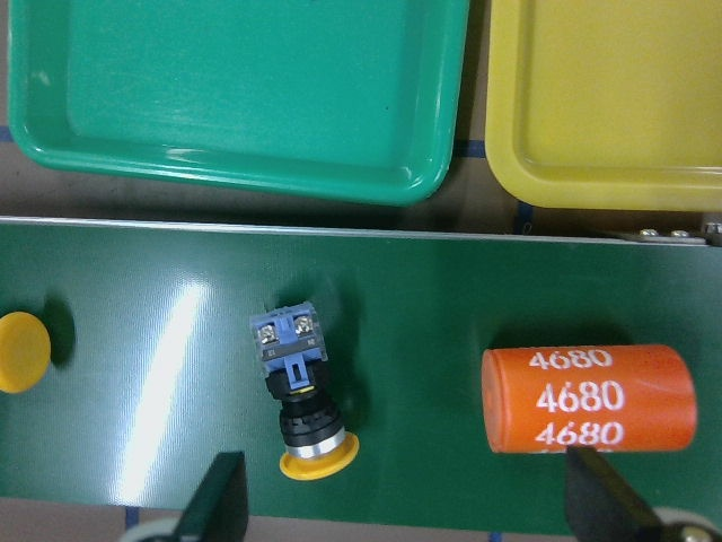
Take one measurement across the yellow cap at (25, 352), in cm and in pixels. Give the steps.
True size ≈ 3.7 cm
Edge pixels: (25, 313), (25, 390)
Apparent size = 390 - 313 = 77 px
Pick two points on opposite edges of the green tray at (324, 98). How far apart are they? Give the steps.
True size ≈ 25.0 cm
Edge pixels: (9, 102), (456, 102)
Apparent size = 456 - 9 = 447 px
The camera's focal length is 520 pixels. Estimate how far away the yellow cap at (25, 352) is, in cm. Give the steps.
Depth = focal length * true size / apparent size = 520 * 3.7 / 77 = 25.0 cm
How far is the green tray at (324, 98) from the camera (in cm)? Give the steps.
Depth = focal length * true size / apparent size = 520 * 25.0 / 447 = 29.1 cm
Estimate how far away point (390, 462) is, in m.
0.264
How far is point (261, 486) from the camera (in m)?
0.269
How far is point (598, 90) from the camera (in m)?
0.297
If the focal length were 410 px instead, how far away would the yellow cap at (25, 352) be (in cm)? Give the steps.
Depth = focal length * true size / apparent size = 410 * 3.7 / 77 = 19.7 cm
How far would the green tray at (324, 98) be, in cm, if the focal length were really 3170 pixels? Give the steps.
Depth = focal length * true size / apparent size = 3170 * 25.0 / 447 = 177.3 cm
